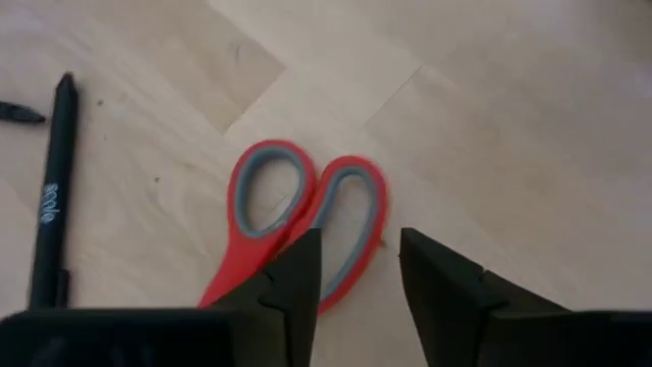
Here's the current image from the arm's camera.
[request] Relative to the red-handled scissors at (255, 248), is the black pen at (51, 276) on the left or the right in the image?
[reply] left
[request] If the gripper moves 1.2 centimeters forward, will its fingertips overshoot the black pen at (51, 276)?
[reply] Nope
